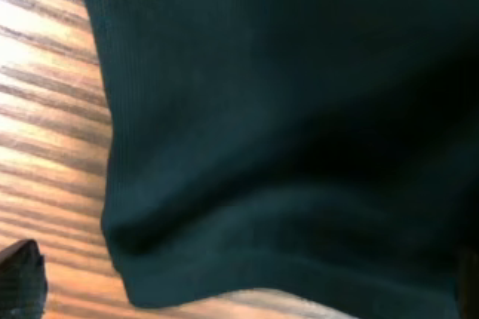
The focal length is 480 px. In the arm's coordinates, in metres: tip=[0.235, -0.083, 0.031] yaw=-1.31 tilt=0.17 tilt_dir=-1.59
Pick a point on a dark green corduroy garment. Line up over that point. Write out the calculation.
Dark green corduroy garment: at (410, 5)
Where the gripper would land: (225, 145)
Offset right in the image ≈ 0.049 m
Offset up in the image ≈ 0.037 m
Image right, in the arm's axes = (cos(yaw), sin(yaw)) = (cos(-1.31), sin(-1.31)) = (0.258, -0.966)
Image up, in the arm's axes = (-sin(yaw), cos(yaw)) = (0.966, 0.258)
Move = offset right × image right + offset up × image up = 0.049 × (0.258, -0.966) + 0.037 × (0.966, 0.258) = (0.048, -0.038) m
Target = tip + move = (0.235, -0.083) + (0.048, -0.038) = (0.283, -0.121) m
Distance to move = √(0.048² + (-0.038)²) = 0.061 m
Lined up before moving (within 0.02 m)? 0.061 ≥ 0.02, so no
